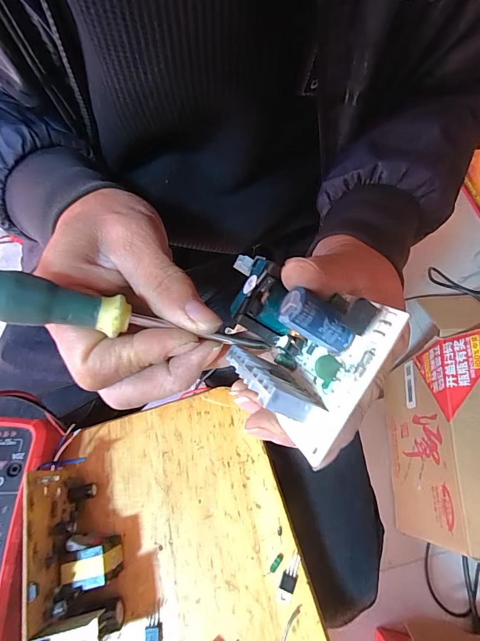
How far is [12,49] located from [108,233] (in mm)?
122

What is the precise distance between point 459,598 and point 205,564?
0.727 m

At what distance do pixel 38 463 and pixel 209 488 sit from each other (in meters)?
0.119

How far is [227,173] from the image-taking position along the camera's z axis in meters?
0.271

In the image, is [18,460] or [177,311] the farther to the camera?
[18,460]

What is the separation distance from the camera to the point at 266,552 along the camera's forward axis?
0.255 metres

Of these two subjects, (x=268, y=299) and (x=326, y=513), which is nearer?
(x=268, y=299)

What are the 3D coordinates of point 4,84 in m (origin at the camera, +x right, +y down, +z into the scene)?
(-0.142, -0.142, 0.213)

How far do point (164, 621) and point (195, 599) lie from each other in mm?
23

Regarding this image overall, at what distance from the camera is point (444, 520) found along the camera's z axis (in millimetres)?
544

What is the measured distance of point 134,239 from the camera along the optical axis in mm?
176

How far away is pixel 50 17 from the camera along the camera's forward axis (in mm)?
172

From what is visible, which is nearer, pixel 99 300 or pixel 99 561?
pixel 99 300

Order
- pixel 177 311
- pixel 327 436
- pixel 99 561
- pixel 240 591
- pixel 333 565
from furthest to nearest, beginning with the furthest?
1. pixel 333 565
2. pixel 240 591
3. pixel 99 561
4. pixel 177 311
5. pixel 327 436

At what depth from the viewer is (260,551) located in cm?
25.5

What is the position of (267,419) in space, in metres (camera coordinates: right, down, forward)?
(0.014, 0.048, 0.175)

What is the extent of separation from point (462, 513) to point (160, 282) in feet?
1.828

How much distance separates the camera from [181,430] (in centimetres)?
28.6

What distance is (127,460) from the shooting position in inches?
10.94

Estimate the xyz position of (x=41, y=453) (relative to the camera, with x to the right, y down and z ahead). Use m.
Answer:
(-0.135, 0.090, 0.248)

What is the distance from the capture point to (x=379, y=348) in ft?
0.478

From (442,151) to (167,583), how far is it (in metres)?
0.361

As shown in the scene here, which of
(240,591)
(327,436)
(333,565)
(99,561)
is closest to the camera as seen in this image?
(327,436)
